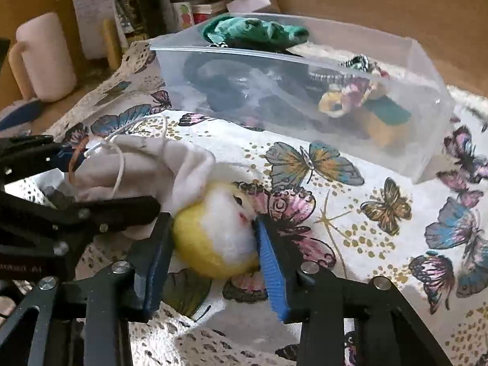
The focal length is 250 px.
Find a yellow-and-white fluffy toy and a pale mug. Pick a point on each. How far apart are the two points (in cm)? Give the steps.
Yellow-and-white fluffy toy: at (220, 236), depth ≈ 10.5 cm
Pale mug: at (47, 59), depth ≈ 31.0 cm
Offset in the image plane ≈ 33.5 cm
Depth offset = 31.0 − 10.5 = 20.5 cm
Straight-line distance = √(offset in the image plane² + depth offset²) = √(33.5² + 20.5²) = 39.3 cm
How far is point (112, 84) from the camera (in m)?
0.33
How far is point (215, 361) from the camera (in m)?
0.09
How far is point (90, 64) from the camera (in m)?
0.44
